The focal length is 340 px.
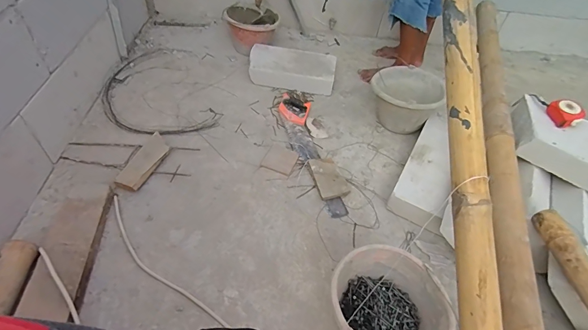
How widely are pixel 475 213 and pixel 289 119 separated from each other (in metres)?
0.86

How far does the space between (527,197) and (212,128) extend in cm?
95.0

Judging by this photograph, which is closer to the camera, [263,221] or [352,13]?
[263,221]

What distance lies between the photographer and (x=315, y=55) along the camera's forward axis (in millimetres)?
1372

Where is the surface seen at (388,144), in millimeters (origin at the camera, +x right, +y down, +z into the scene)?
(331, -72, 1180)

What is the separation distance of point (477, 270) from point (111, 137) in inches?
42.12

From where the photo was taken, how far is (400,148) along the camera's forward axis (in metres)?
1.17

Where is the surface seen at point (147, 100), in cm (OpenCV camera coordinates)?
(-52.6, -23.1, 120.9)

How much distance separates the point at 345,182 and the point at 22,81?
892mm

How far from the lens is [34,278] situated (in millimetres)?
742

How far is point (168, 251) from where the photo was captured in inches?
33.56

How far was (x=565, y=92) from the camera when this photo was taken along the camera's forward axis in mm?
1489

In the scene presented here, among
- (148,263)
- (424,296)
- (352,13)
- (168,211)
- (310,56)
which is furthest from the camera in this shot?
(352,13)

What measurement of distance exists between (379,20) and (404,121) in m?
0.70

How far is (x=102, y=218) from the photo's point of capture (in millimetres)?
866

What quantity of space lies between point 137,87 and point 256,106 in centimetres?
45.0

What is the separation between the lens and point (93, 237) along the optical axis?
0.81 meters

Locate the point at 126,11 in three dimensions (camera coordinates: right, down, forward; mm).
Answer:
(-648, -594, 1299)

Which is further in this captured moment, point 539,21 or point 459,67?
point 539,21

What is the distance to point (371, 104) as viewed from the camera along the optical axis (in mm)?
1306

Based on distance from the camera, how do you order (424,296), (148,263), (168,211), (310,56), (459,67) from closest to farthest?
1. (459,67)
2. (424,296)
3. (148,263)
4. (168,211)
5. (310,56)

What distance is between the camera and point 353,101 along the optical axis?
4.353ft

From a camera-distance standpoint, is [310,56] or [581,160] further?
[310,56]
